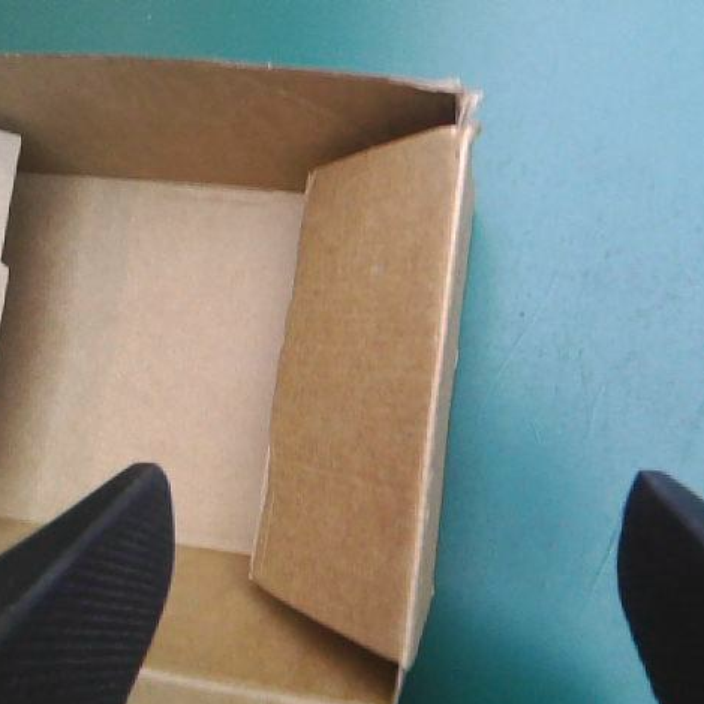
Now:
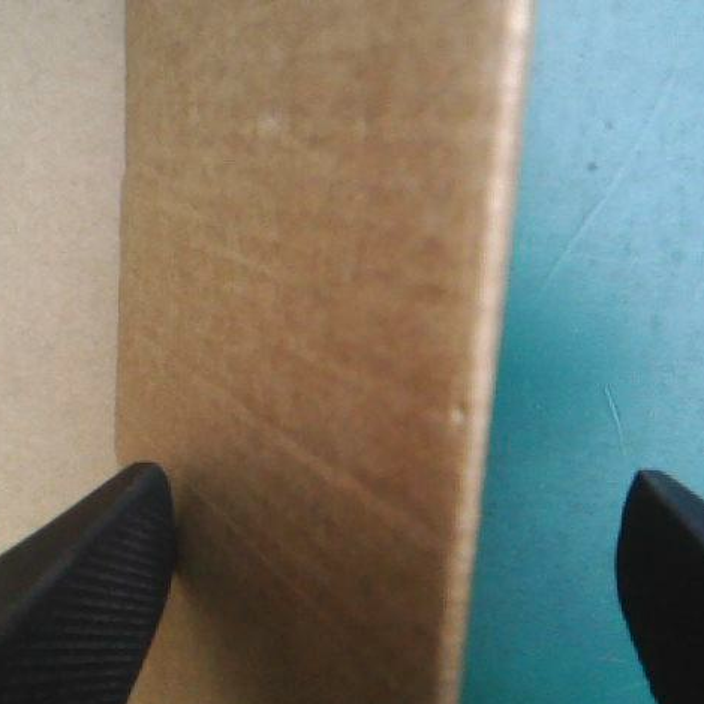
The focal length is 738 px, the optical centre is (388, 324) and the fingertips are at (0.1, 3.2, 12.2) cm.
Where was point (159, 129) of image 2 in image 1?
[319, 279]
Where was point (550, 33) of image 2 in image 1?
[501, 256]
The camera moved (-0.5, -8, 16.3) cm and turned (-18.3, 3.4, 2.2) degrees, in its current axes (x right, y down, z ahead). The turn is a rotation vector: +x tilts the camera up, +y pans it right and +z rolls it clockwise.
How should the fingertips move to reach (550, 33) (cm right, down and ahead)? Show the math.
In image 1: (501, 256)
Lens distortion: small
With the camera's turn undone = (501, 256) rotated by (18.3, -3.4, -2.2) degrees = (456, 0)
Shift in x = 456 - 550 = -94 px
Pixels from centre = 456 - 388 = 68 px
Depth = (focal length · move right - pixels from centre · move ahead) / shift = (738 · (-0.5) - 68 · 16.3) / (-94) = (-369 - 1108.4) / (-94) = -1477.4 / (-94) = 15.7 cm
Right of the camera = (x - centre x) · depth / focal length = (550 - 388) · 15.7 / 738 = 3.4 cm
Down from the camera = (y - centre y) · depth / focal length = (33 - 324) · 15.7 / 738 = -6.2 cm
Offset = (right, down, depth) - fingertips = (3.4, -6.2, 15.7) - (0.1, 3.2, 12.2) = (3.3, -9.4, 3.5) cm
Between the fingers? no
